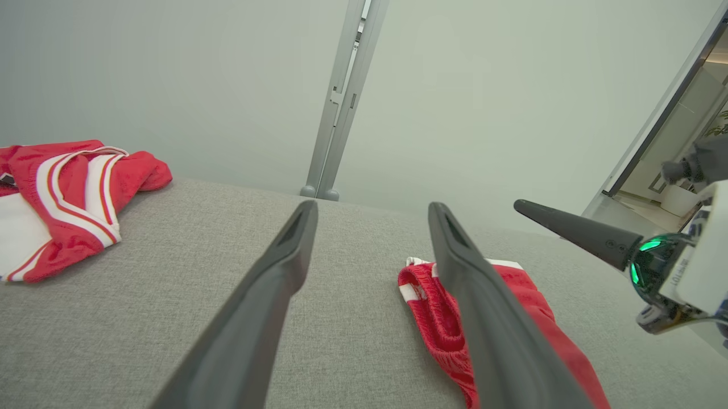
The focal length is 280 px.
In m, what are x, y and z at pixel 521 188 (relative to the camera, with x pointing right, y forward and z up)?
(0.516, 0.900, 0.020)

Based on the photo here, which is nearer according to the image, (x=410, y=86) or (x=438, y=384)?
(x=438, y=384)

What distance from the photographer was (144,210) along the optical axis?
0.965 feet

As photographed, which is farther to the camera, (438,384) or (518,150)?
(518,150)

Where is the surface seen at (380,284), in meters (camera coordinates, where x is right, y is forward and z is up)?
(0.018, 0.295, -0.095)

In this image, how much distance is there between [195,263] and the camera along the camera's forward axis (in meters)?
0.25

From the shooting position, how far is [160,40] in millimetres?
533

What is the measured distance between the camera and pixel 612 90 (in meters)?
0.80

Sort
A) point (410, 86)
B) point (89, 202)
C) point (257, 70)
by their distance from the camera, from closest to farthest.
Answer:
1. point (89, 202)
2. point (257, 70)
3. point (410, 86)

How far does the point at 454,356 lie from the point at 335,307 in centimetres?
10.7

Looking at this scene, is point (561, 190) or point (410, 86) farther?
point (561, 190)

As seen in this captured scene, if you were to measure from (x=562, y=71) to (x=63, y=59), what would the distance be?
1152 mm

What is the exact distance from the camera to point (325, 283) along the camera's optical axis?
0.28 metres

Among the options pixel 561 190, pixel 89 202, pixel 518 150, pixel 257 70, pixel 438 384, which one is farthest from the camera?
pixel 561 190

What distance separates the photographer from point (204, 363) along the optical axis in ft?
0.17

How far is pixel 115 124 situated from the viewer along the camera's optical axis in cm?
58.6

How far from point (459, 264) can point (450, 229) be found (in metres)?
0.02

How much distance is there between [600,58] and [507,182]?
0.42 m

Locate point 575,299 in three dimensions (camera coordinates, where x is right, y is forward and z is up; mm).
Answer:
(309, 394, -152)

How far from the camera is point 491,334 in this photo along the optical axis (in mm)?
60

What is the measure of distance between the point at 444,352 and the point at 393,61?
1.997 ft

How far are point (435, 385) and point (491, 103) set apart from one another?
71.3 cm

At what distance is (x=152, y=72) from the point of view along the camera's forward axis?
55.6cm
